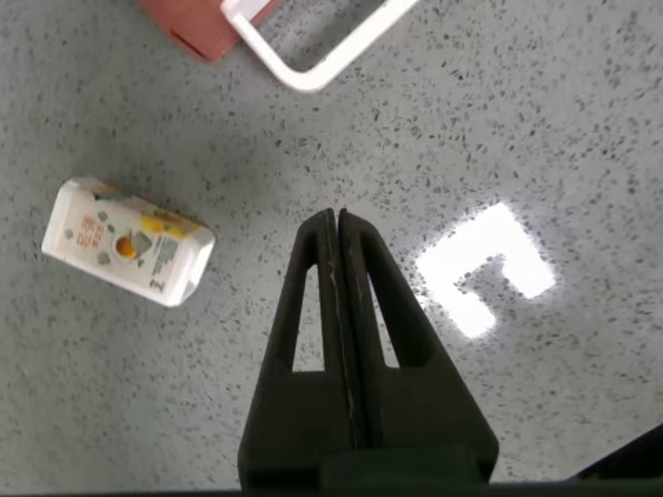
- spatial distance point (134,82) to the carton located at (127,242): 9.5 centimetres
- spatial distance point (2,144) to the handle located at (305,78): 19.2 centimetres
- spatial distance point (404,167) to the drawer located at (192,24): 13.6 centimetres
